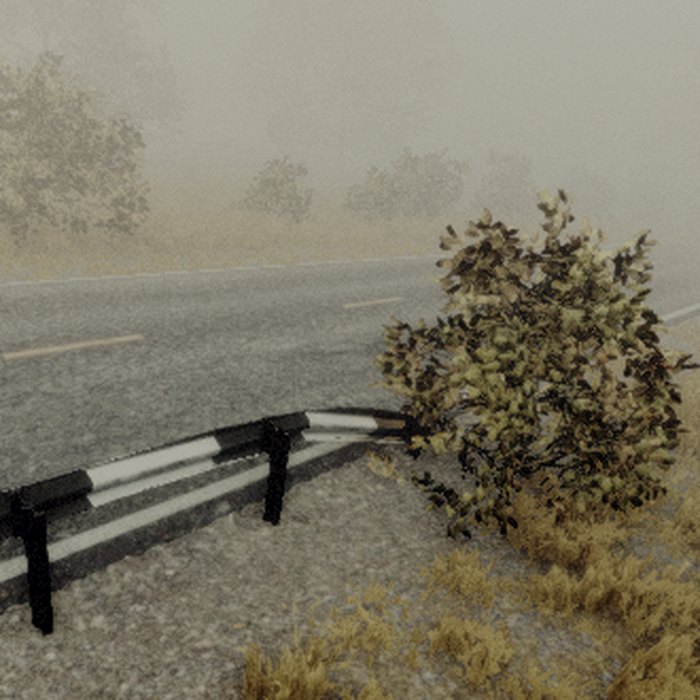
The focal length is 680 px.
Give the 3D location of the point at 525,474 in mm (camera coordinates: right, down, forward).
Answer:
(1334, 948, 4937)

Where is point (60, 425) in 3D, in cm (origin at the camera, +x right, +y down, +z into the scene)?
(-267, 75, 665)

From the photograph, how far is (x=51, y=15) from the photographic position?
32473mm

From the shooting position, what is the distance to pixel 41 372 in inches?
308

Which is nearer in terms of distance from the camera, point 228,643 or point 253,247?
point 228,643

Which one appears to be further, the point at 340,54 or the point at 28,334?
the point at 340,54

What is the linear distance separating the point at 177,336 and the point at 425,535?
203 inches

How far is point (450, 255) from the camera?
2128cm

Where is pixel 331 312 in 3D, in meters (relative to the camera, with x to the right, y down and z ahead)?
(-0.25, -0.58, 11.93)

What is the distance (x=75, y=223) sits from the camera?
16.0 meters

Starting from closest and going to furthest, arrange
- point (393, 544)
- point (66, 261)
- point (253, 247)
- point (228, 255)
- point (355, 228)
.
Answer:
point (393, 544) < point (66, 261) < point (228, 255) < point (253, 247) < point (355, 228)

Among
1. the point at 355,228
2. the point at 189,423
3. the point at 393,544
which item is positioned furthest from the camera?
the point at 355,228

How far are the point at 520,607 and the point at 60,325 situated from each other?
283 inches

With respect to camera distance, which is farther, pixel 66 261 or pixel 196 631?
pixel 66 261

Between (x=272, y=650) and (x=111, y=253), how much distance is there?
13006 mm

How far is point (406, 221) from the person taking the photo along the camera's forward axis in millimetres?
26953

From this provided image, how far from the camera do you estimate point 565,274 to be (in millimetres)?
5239

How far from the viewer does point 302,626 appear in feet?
14.9

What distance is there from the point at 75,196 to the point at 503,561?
19.2m

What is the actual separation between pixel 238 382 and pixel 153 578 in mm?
3575

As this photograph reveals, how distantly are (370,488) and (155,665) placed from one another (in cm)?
285
